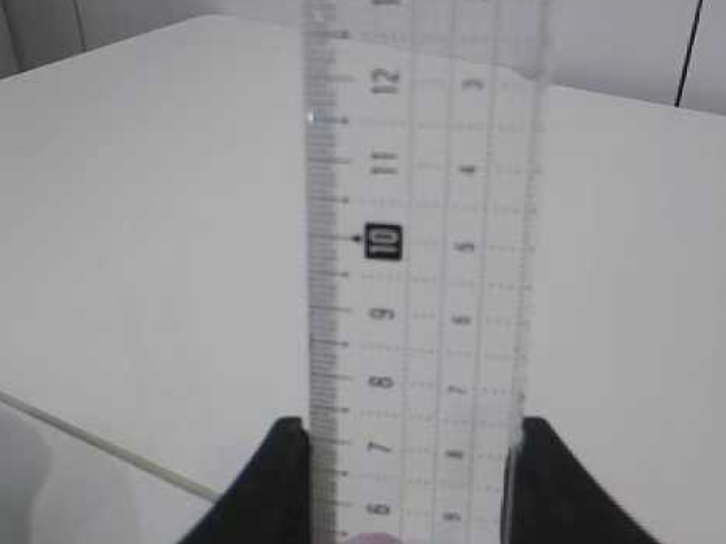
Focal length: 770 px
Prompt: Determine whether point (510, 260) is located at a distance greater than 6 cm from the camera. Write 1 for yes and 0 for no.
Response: 1

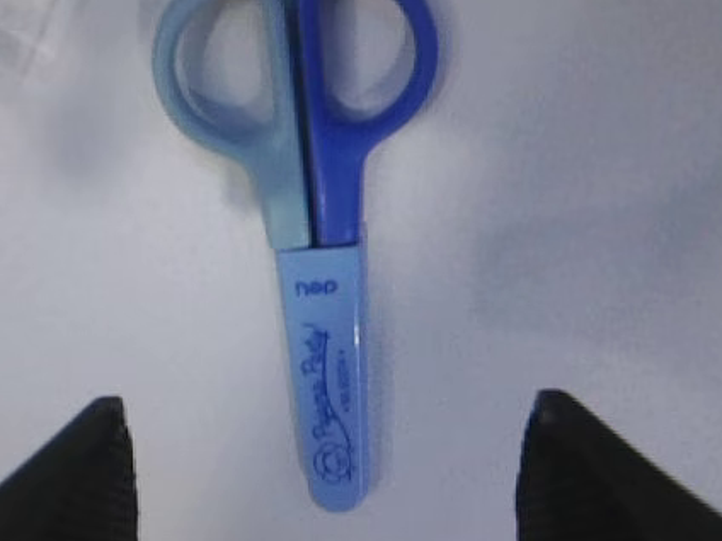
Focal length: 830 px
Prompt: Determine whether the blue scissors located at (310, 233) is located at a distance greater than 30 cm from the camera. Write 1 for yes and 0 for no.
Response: 0

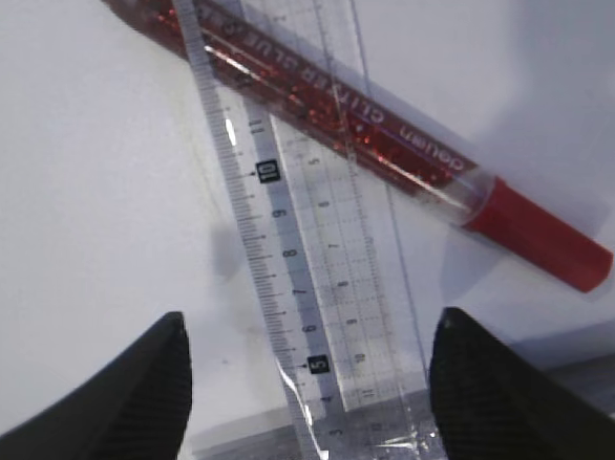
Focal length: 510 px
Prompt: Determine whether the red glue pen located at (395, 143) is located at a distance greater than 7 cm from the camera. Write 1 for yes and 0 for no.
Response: 1

